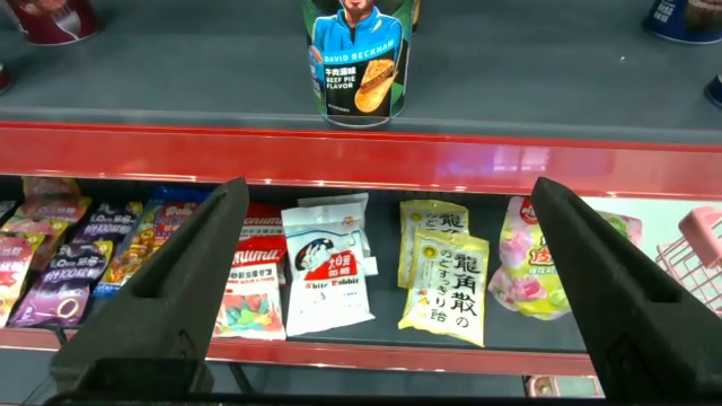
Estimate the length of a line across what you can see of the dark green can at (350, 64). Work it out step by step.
Real size ≈ 6.2 cm
Edges: (309, 64), (407, 64)
Size in the image = 407 - 309 = 98 px
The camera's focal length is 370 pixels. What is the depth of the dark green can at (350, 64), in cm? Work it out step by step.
Depth = focal length · real size / size in the image = 370 · 6.2 / 98 = 23.4 cm
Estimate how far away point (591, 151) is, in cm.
25.5
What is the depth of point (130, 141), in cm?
26.6
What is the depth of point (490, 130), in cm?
25.7
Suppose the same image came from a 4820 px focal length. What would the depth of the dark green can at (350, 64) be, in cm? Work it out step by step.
Depth = focal length · real size / size in the image = 4820 · 6.2 / 98 = 304.9 cm
